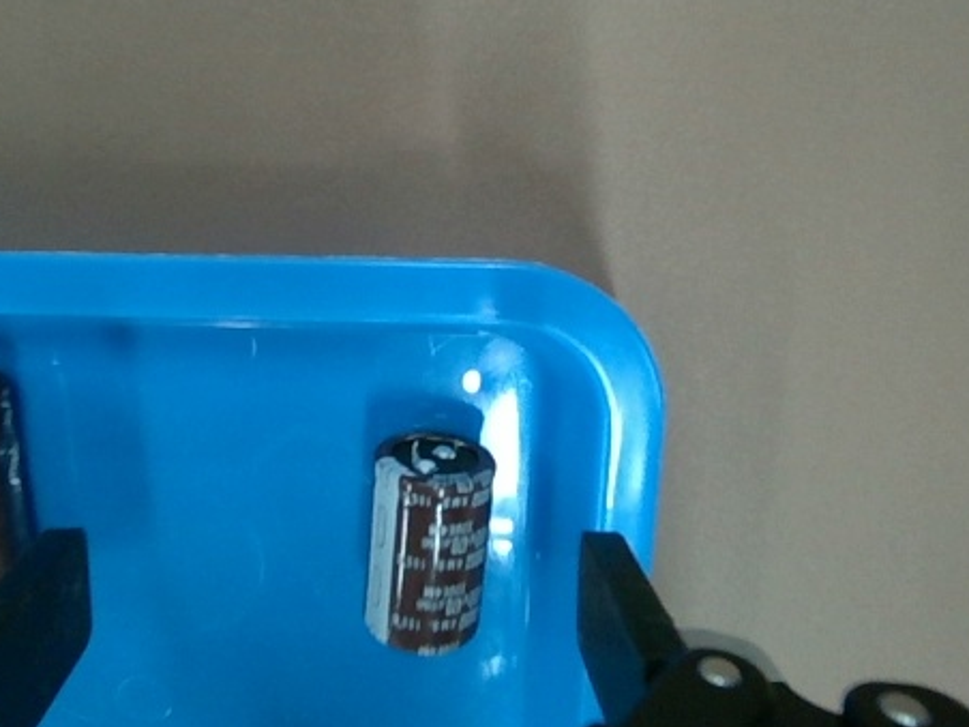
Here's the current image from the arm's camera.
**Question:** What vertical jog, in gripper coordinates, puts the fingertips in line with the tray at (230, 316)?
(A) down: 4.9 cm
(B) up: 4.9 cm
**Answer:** B

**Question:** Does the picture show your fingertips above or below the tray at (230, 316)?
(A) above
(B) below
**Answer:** B

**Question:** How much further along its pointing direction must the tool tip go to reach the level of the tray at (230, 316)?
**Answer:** 2.0 cm

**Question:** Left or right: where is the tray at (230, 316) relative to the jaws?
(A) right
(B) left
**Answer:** B

